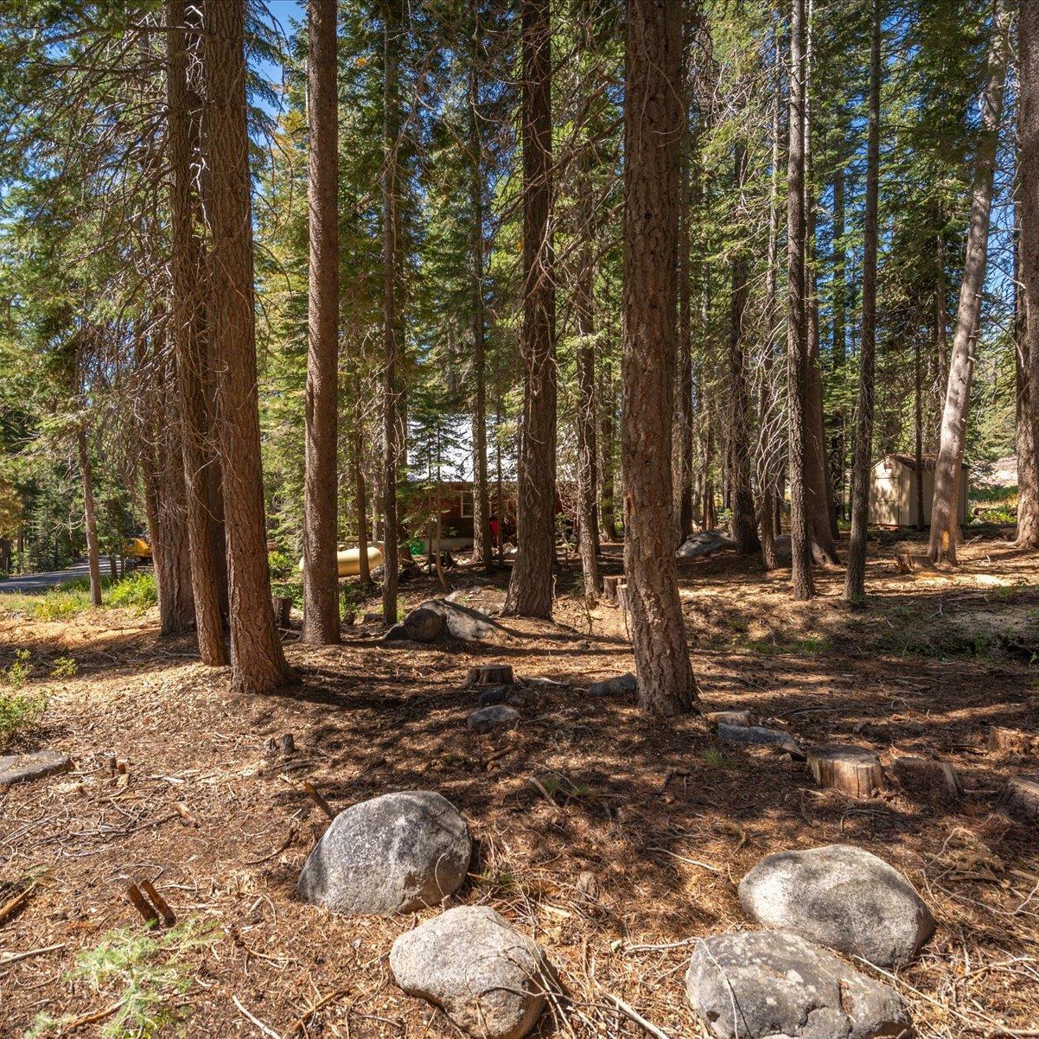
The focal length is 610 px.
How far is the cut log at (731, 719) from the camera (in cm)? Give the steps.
Edges: (704, 716), (751, 719)
Actual size: about 34.6 cm
Apparent size = sqrt((751 - 704)^2 + (719 - 716)^2) = 47 px
Depth = focal length * actual size / apparent size = 610 * 34.6 / 47 = 449.1 cm
